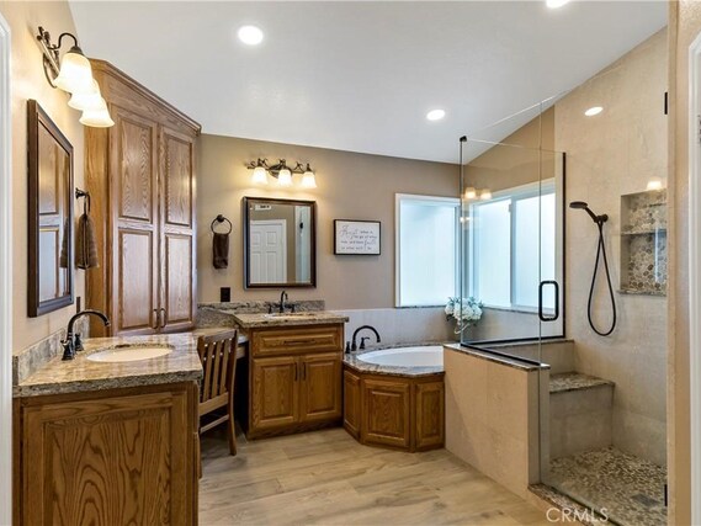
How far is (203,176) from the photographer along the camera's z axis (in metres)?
3.60

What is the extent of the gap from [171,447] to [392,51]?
8.35 feet

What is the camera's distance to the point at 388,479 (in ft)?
8.47

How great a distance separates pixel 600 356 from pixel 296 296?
2546mm

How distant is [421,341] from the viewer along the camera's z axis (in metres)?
4.26

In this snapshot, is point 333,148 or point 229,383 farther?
point 333,148

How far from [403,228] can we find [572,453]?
97.7 inches

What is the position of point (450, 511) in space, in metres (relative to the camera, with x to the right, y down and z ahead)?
(0.54, 1.34, 2.25)

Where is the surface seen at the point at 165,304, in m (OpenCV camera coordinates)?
(-1.37, 0.31, 3.13)

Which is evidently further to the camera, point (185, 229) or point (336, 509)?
point (185, 229)

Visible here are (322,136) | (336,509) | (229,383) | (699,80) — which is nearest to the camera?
(699,80)

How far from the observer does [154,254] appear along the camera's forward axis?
3.04m

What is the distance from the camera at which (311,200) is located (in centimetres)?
395

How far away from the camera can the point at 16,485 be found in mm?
1442

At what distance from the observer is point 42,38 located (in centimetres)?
173

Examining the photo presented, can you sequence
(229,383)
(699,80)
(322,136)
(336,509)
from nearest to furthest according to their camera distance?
(699,80)
(336,509)
(229,383)
(322,136)

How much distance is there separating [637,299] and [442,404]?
1.56 m

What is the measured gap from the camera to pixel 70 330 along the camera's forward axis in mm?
1909

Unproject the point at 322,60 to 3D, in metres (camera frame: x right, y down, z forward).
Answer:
(-0.19, -1.34, 2.77)

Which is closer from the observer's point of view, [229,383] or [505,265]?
[229,383]

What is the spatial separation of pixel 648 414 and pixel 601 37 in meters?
2.53

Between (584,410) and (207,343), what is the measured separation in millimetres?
2607

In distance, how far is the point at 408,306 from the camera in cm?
431
